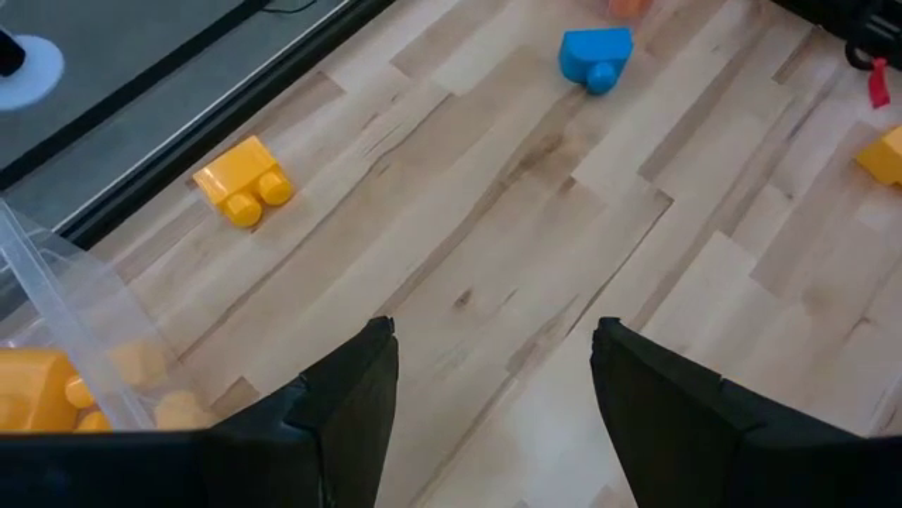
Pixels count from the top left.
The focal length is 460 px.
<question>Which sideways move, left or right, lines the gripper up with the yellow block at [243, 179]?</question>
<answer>left</answer>
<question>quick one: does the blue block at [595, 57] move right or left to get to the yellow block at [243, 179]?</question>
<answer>left</answer>
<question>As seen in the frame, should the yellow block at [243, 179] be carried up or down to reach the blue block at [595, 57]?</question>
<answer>up</answer>
